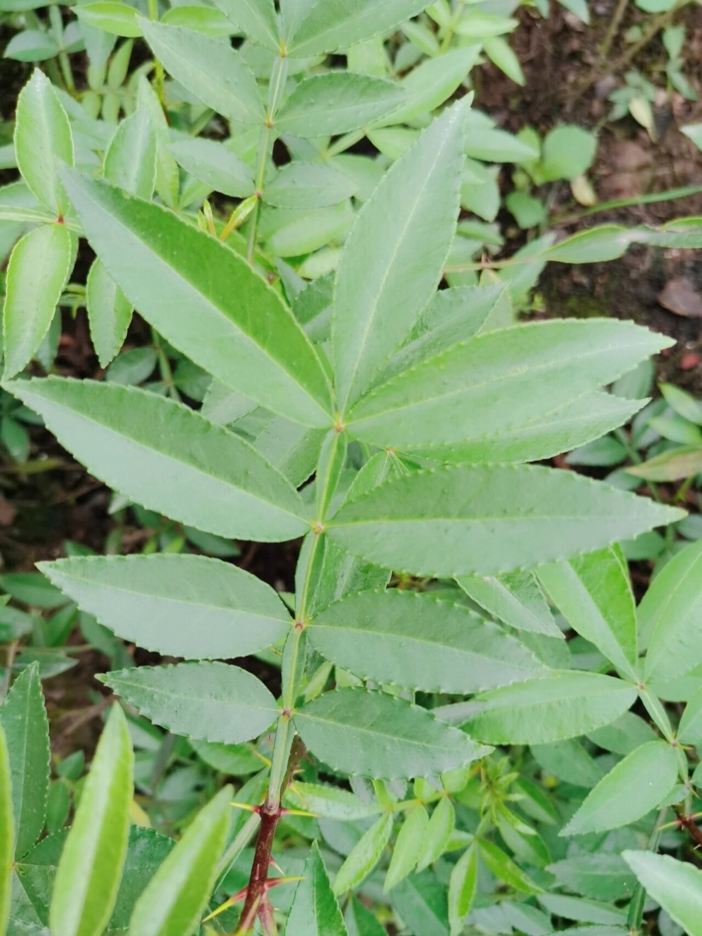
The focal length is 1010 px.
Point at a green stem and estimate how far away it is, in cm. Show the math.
Pixel: (265, 143)
Edges: (250, 263), (280, 57)
Size in the image = sqrt((280 - 250)**2 + (263 - 57)**2) = 208 px
Physical size ~ 5.7 cm
Distance from the camera = focal length * physical size / size in the image = 1010 * 5.7 / 208 = 27.7 cm
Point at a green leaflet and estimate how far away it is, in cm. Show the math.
Pixel: (488, 518)
Edges: (328, 527), (677, 510)
Size in the image = sqrt((677 - 328)**2 + (527 - 510)**2) = 349 px
Physical size ~ 6.4 cm
Distance from the camera = focal length * physical size / size in the image = 1010 * 6.4 / 349 = 18.5 cm
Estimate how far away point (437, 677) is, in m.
0.20
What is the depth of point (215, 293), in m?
0.19
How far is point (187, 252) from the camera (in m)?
0.19
